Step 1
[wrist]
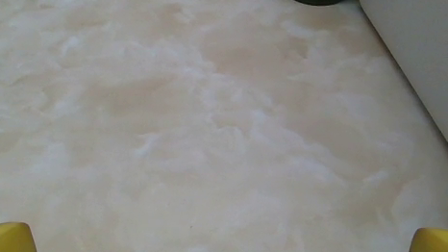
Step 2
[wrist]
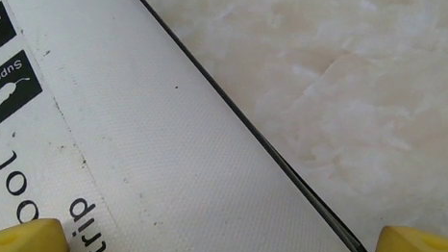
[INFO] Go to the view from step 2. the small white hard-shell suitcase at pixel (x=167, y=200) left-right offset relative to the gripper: left: 14 mm
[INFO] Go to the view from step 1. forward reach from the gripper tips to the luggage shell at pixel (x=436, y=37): 116 mm
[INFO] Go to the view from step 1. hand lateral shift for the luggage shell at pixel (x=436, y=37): right: 108 mm
